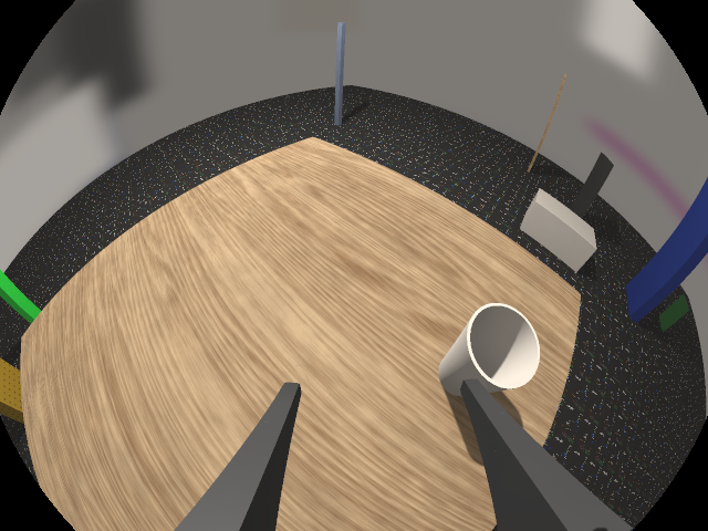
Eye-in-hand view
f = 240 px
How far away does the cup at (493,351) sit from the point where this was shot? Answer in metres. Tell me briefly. The z-distance from the camera to the cup at (493,351) is 0.220 m.
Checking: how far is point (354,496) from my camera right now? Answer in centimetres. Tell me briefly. From the viewpoint of this photo, point (354,496) is 15.4 cm away.
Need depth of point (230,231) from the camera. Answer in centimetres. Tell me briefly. In camera coordinates, point (230,231) has a depth of 36.6 cm.
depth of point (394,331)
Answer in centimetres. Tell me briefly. In camera coordinates, point (394,331) has a depth of 27.4 cm.
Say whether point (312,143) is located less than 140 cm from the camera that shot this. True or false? True.
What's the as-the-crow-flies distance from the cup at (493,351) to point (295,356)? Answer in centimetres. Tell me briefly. The 3D distance between the cup at (493,351) and point (295,356) comes to 22.0 cm.
